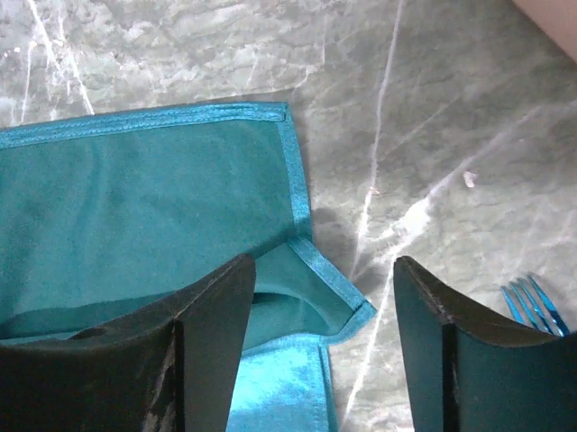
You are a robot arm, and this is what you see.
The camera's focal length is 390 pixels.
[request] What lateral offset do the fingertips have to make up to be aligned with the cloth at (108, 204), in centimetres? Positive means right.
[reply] -11.6
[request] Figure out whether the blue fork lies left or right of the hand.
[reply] right
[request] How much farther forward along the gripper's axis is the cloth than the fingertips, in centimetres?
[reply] 5.3
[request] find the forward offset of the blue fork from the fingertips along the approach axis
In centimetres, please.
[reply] 2.5
